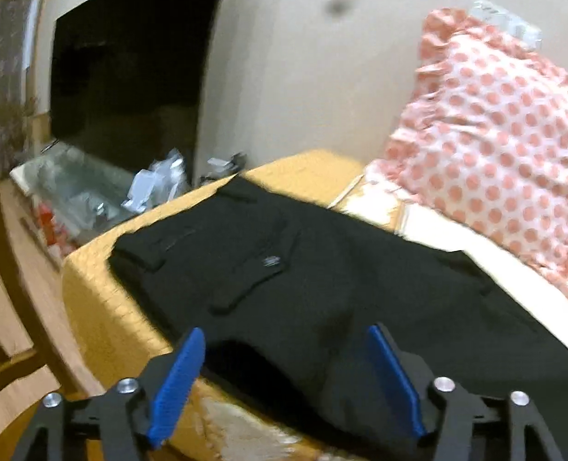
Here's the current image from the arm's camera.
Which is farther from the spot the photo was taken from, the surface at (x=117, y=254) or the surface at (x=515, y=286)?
That's the surface at (x=515, y=286).

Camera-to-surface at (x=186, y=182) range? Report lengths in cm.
Roughly 71.1 centimetres.

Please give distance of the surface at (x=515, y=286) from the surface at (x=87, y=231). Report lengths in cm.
Best guess: 110.3 centimetres.

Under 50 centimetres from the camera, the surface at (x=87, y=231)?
nope

